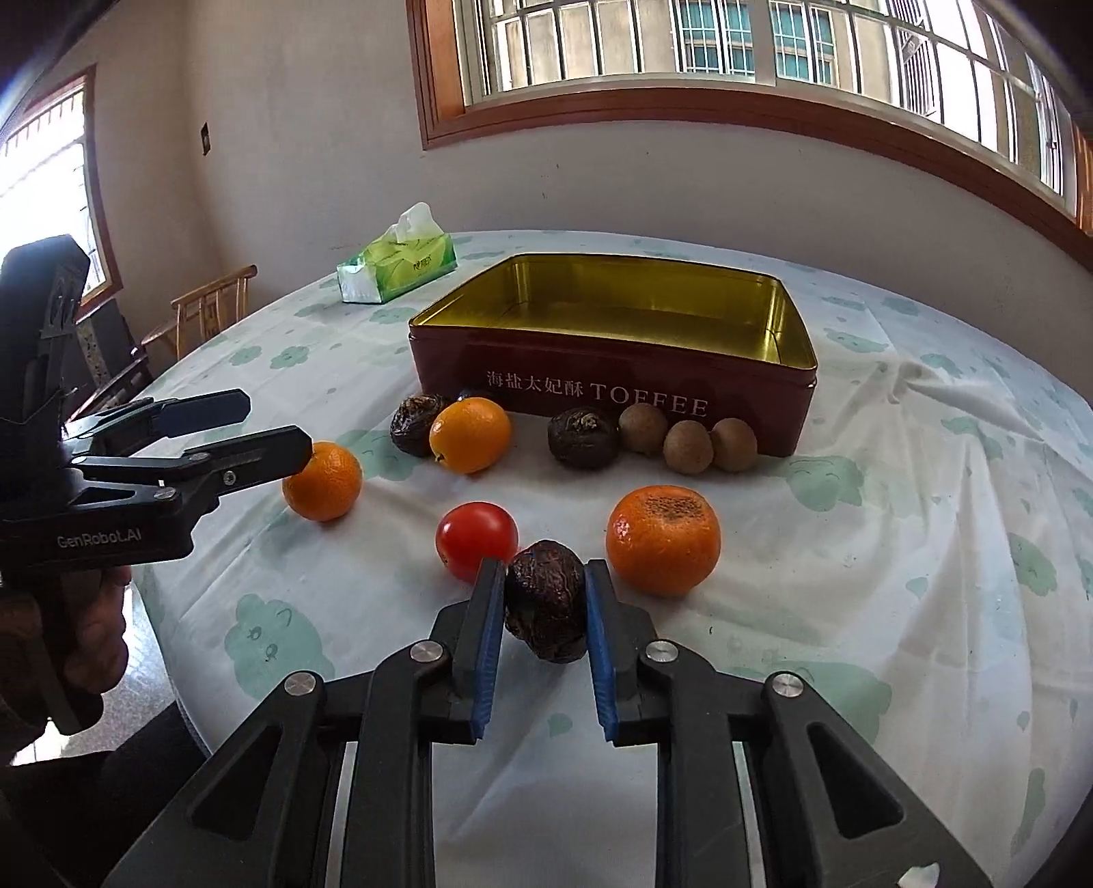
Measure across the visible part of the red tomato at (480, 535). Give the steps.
Actual size ~ 3.1 cm
Endpoints: (440, 559), (512, 517)
Size in the image = sqrt((512 - 440)**2 + (559 - 517)**2) = 83 px
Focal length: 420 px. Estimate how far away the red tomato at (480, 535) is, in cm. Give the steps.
Depth = focal length * actual size / size in the image = 420 * 3.1 / 83 = 15.7 cm
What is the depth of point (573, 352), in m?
0.206
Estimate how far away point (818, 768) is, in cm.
4.1
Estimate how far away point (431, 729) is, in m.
0.064
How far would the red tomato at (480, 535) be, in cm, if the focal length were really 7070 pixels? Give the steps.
Depth = focal length * actual size / size in the image = 7070 * 3.1 / 83 = 264.1 cm
